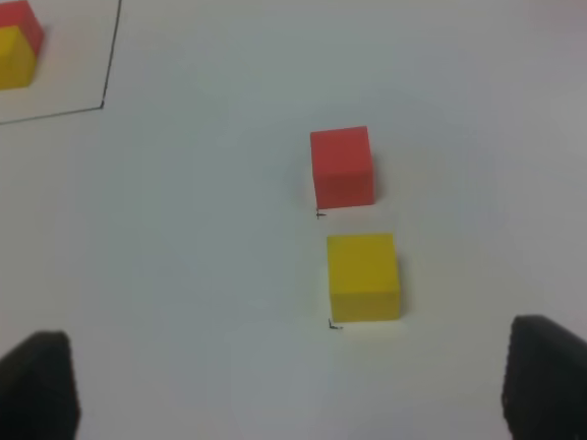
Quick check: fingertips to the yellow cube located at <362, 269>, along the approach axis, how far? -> 21.7 centimeters
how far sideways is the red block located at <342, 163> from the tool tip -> Right by 5.2 centimeters
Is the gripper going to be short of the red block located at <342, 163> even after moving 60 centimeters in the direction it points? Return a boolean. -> False
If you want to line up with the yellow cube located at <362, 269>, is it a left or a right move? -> Right
